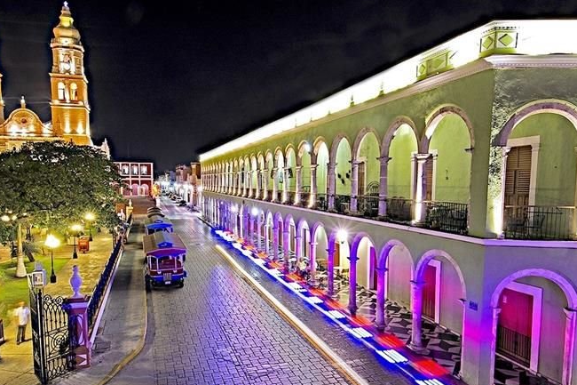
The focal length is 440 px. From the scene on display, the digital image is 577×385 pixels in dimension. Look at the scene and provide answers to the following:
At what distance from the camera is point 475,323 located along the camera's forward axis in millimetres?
10345

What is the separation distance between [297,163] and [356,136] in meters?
6.36

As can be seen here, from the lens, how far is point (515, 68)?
10.1 meters

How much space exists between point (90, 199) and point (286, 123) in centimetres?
1081

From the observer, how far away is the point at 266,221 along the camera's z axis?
91.1 feet

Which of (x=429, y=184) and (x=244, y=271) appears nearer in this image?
(x=429, y=184)

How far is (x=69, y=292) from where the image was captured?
1923 cm

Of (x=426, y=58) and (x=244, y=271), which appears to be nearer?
(x=426, y=58)

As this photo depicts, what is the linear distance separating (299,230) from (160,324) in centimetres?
943

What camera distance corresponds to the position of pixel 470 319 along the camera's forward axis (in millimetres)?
10474

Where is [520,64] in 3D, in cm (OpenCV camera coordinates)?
(518, -283, 1002)

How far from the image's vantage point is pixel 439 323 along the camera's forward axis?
15.0 meters

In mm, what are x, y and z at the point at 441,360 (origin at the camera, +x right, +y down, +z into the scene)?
(4317, 4729, 11973)

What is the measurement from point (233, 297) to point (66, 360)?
8367 mm

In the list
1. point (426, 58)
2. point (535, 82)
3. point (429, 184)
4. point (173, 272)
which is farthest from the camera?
point (173, 272)

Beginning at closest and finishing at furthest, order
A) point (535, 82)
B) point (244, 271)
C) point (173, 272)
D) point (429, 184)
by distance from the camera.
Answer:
point (535, 82) < point (429, 184) < point (173, 272) < point (244, 271)

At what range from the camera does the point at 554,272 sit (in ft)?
33.2

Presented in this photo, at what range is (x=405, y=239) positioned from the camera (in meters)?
13.2

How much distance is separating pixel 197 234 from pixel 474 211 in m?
33.7

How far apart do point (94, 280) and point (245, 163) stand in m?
15.5

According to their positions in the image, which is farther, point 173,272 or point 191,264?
point 191,264

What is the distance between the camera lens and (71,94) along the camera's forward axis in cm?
6474

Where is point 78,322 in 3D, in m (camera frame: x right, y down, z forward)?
(-5.49, 3.40, 11.22)
